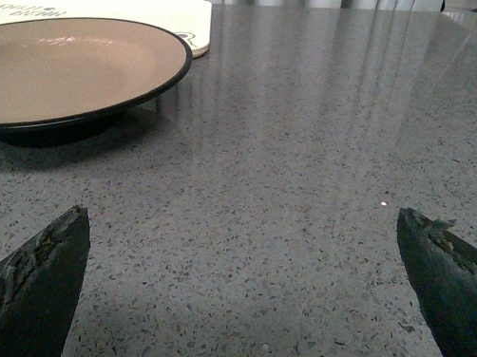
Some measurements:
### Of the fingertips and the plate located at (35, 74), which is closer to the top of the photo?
The plate located at (35, 74) is nearer the top of the photo than the fingertips.

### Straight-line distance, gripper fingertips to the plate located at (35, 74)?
Right now, the plate located at (35, 74) is 292 mm from the gripper tips.

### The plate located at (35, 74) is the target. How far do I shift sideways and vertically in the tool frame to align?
In the gripper frame, pointing the fingers straight at the plate located at (35, 74) calls for a shift of 158 mm left and 52 mm down.

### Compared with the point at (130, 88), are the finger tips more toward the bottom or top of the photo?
The finger tips are closer to the bottom edge than the point at (130, 88).

